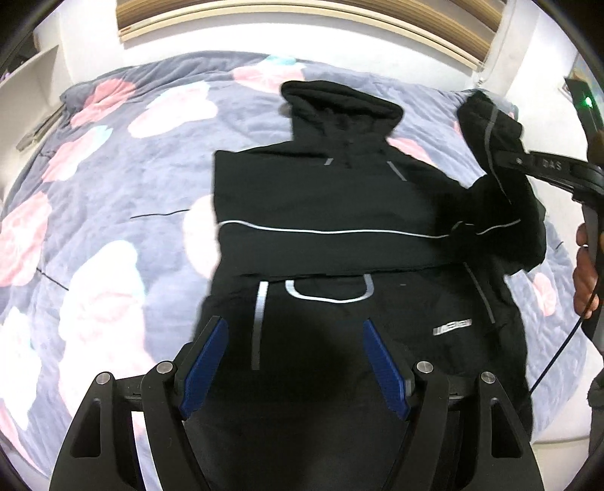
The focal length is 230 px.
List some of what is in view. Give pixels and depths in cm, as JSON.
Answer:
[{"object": "flowered quilt", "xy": [113, 188], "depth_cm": 33.5}]

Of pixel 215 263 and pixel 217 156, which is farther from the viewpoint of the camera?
pixel 217 156

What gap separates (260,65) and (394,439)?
93.0cm

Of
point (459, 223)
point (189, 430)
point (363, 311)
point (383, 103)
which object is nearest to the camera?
point (189, 430)

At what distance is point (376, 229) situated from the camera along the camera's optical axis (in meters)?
0.342

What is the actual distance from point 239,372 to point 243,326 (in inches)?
2.10

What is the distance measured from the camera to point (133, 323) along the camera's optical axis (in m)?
0.248

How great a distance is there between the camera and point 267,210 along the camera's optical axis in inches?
13.10

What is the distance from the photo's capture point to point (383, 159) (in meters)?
0.411

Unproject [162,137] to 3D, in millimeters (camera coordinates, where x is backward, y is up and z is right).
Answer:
(-400, 260, -292)

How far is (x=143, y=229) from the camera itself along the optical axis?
30.9 cm

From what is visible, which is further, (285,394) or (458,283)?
(458,283)

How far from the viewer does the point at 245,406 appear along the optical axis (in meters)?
0.211

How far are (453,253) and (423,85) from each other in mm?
766

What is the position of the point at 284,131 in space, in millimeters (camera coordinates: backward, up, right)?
(-438, 261, -24)

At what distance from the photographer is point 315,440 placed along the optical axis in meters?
0.189

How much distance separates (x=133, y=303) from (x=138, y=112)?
0.551 m

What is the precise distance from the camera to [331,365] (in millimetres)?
243
